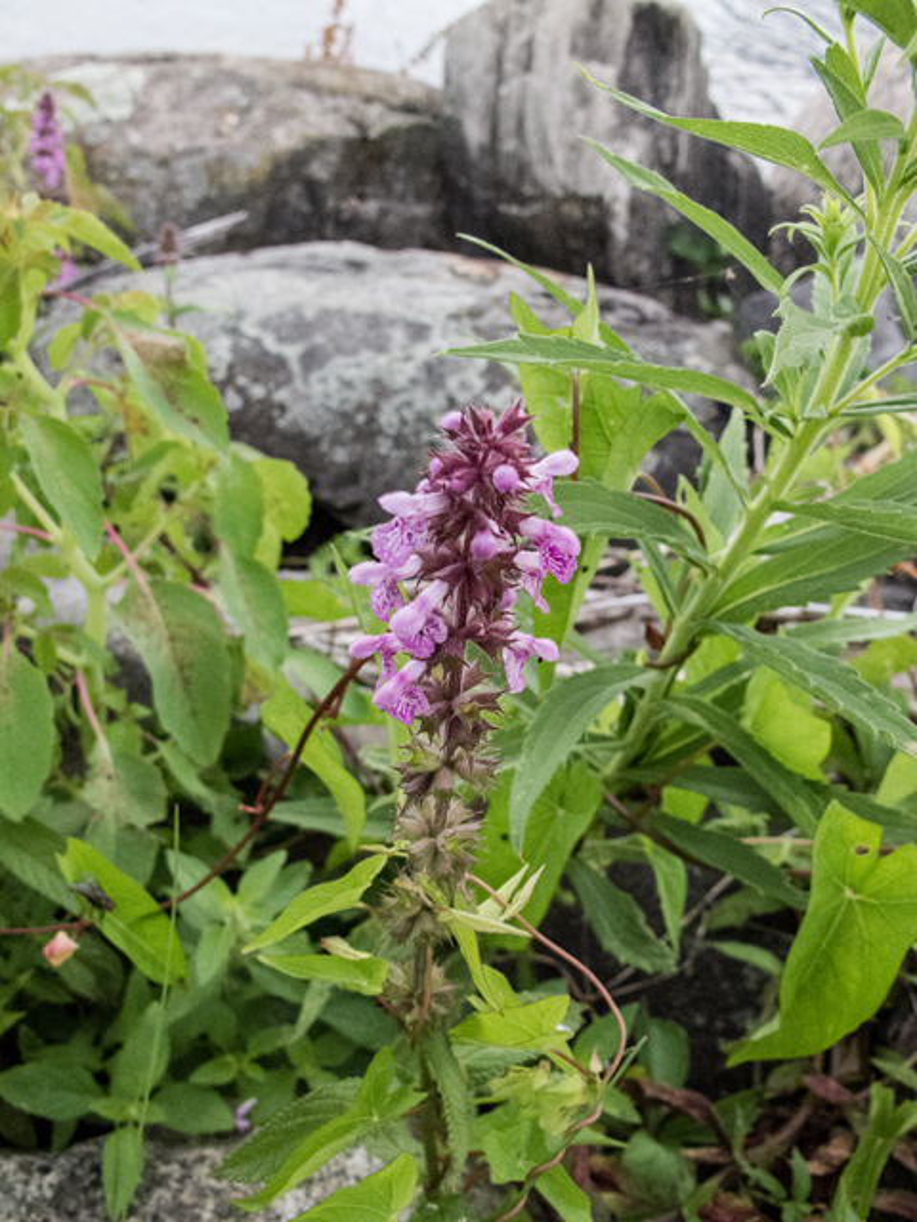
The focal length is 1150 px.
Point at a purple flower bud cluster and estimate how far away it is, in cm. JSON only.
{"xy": [465, 564], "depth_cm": 25.5}
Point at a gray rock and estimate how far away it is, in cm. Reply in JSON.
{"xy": [379, 352], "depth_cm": 83.1}
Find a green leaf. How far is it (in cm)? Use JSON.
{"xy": [608, 365], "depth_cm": 30.1}
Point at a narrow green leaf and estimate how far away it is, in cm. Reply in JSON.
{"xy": [746, 138], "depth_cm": 29.1}
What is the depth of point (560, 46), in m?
1.048
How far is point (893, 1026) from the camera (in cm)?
48.5
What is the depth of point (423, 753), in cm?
27.1
